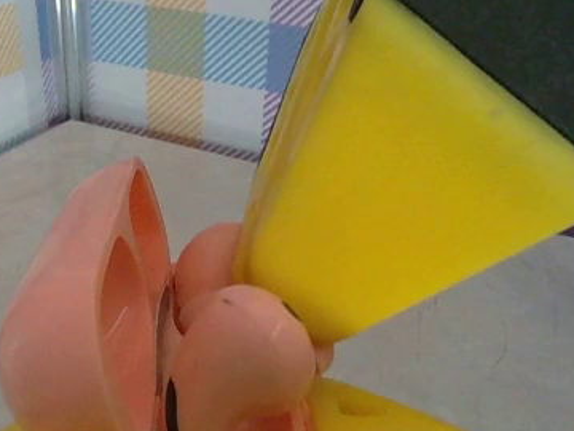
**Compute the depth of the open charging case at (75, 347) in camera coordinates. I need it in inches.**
The depth is 2.2 in.

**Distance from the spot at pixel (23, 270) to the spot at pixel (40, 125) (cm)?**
It's about 37.4 cm.

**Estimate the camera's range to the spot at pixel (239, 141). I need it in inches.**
I'd say 33.1 in.

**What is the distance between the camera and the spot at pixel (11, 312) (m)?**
Roughly 0.059 m from the viewpoint.

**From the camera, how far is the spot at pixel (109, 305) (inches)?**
Looks like 2.7 in.

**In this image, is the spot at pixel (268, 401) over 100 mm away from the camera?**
No.

